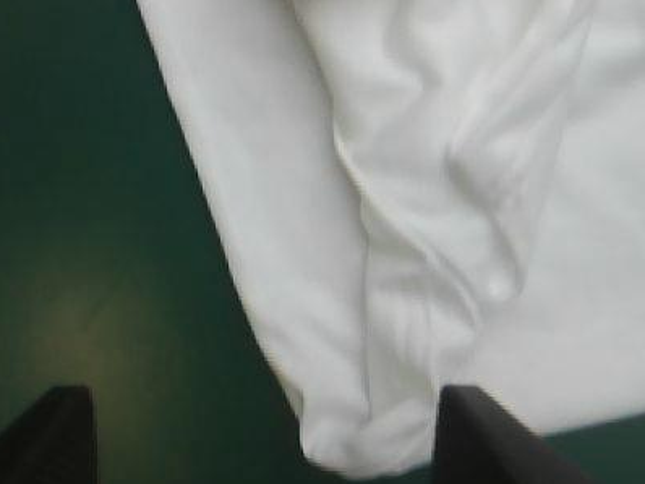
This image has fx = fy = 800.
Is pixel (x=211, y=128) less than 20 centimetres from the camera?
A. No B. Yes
A. No
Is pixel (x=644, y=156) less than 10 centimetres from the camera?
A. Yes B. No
B. No
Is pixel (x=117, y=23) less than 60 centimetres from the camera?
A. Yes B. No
A. Yes
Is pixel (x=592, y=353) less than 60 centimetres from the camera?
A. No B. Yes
B. Yes
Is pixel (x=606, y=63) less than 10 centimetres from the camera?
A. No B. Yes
A. No
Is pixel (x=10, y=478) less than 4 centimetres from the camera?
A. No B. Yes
A. No
